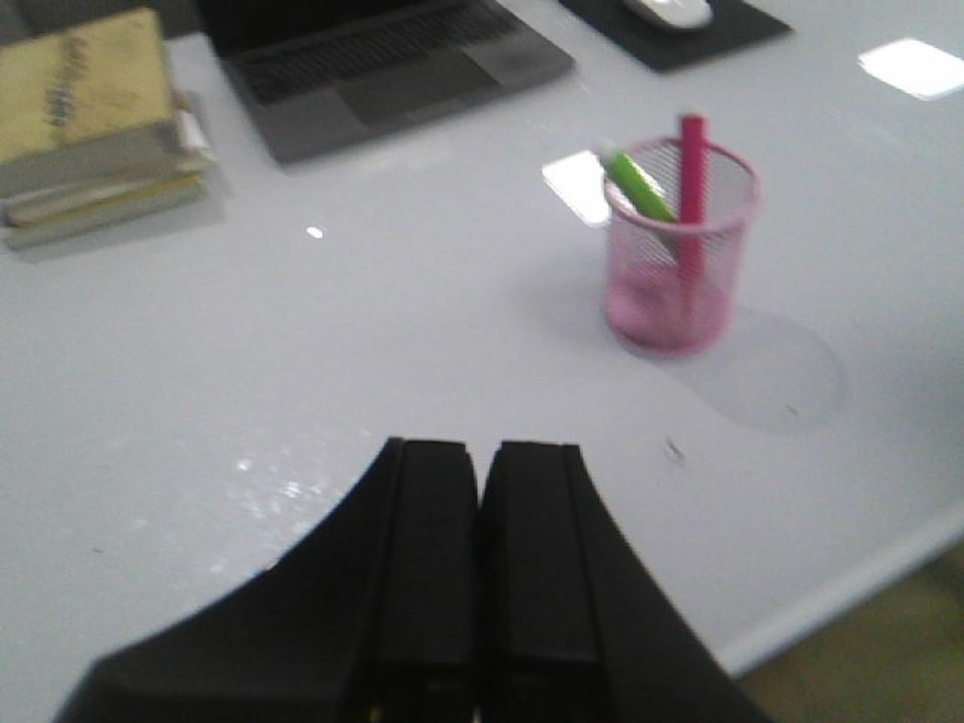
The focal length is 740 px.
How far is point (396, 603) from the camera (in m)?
0.08
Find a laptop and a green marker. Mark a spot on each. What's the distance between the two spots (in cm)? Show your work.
Laptop: pixel (329, 74), depth ≈ 71.9 cm
Green marker: pixel (618, 164), depth ≈ 40.5 cm
Difference in the image plane ≈ 27.2 cm
Depth difference = 71.9 − 40.5 = 31.4 cm
Distance = √(difference in the image plane² + depth difference²) = √(27.2² + 31.4²) = 41.5 cm
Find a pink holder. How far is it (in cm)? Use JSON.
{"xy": [668, 308], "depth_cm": 43.1}
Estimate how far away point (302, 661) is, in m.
0.06
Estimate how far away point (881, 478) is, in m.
0.39
